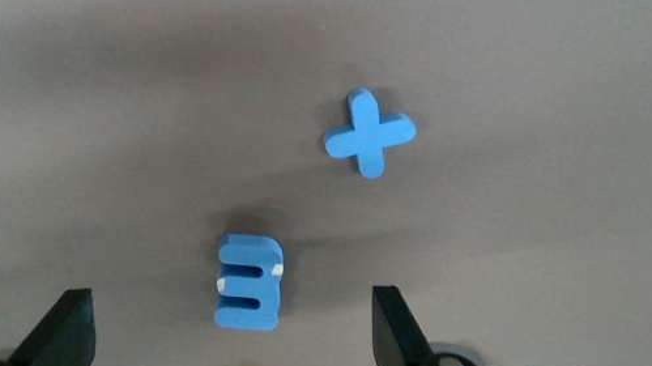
Picture this frame reflected across its horizontal center line. On which side of the blue letter, right or left, does the blue plus land? right
Someone meant to say 'the right one' of the blue letter and the blue plus, as the camera sees them, but said 'the left one' by mistake. Which did they intend, the blue plus or the blue letter? the blue plus
Discarding the one that sits lower in the picture, which of the blue letter or the blue plus is kept? the blue plus
Going from the top of the image toward the bottom, which do you get to later: the blue plus or the blue letter? the blue letter
